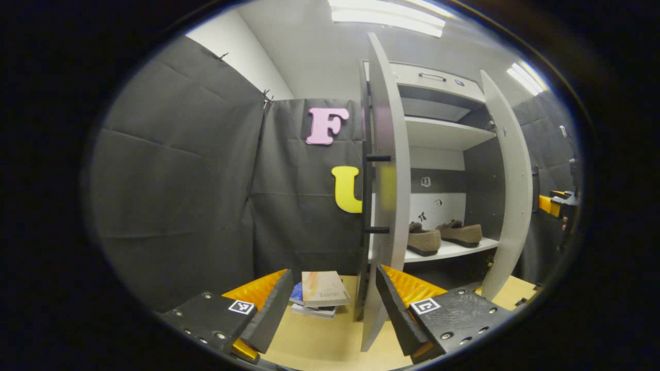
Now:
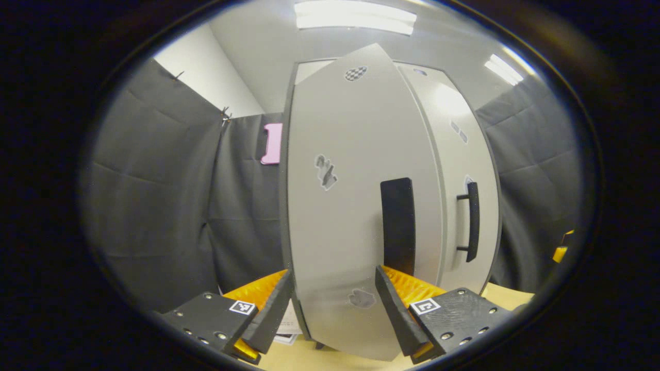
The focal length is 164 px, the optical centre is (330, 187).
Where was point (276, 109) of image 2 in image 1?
[305, 94]
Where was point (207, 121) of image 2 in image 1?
[250, 101]
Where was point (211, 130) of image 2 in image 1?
[254, 110]
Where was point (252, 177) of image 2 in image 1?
[298, 155]
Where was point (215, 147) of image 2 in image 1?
[259, 126]
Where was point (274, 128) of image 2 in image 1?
[318, 112]
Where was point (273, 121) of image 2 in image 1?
[316, 106]
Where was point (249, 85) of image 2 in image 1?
[280, 69]
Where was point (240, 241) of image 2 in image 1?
[282, 216]
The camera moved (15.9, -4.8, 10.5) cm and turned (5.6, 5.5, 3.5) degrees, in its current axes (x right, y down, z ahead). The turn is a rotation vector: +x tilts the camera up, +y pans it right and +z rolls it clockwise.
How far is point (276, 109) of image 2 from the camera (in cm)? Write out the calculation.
Same point in image 1: (305, 94)
Lens distortion: too large to triangulate
Depth by eye ≈ 257.8 cm
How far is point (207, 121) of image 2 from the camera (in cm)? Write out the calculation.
Same point in image 1: (250, 101)
Lens distortion: too large to triangulate
Depth by eye ≈ 81.3 cm
